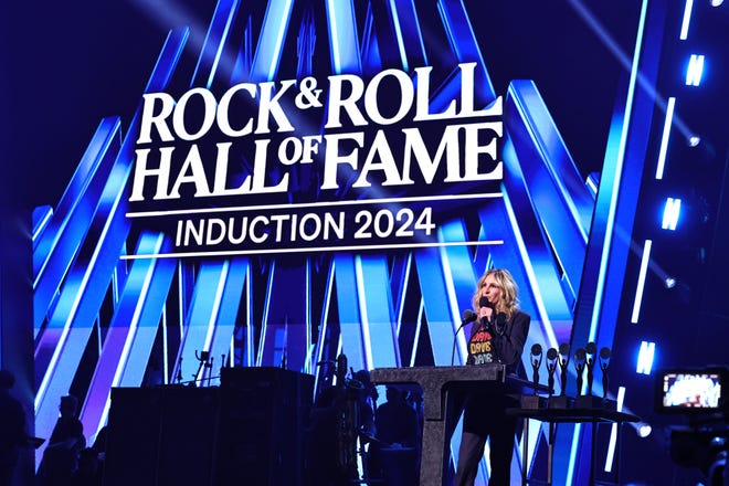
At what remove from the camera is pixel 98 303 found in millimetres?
7227

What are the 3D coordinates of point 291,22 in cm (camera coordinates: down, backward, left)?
(-188, -763, 63)

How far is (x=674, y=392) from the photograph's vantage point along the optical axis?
2088 mm

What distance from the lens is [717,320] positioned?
18.4 ft

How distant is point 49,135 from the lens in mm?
7914

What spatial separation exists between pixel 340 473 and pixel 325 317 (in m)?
1.39

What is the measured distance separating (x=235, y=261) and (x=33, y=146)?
7.56ft

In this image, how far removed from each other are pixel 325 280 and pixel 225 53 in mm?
2245

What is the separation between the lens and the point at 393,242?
266 inches

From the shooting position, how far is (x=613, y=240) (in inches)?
238

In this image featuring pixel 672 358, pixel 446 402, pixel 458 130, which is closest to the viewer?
pixel 446 402

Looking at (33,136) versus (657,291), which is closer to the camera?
(657,291)

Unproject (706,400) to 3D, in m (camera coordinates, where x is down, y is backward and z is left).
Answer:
(0.36, -2.03, -0.78)

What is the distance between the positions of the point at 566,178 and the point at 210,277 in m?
2.87

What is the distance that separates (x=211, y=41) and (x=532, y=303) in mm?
3611

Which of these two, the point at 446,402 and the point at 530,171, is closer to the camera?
the point at 446,402

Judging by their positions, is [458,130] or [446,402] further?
[458,130]

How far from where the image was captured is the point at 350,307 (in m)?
6.74

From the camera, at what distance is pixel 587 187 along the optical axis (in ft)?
20.7

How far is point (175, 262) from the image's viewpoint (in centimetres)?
723

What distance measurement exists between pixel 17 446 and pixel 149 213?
2.16m

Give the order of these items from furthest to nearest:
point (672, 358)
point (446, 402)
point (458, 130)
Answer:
point (458, 130)
point (672, 358)
point (446, 402)

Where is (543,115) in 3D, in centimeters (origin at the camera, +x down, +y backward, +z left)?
(-94, -657, -132)
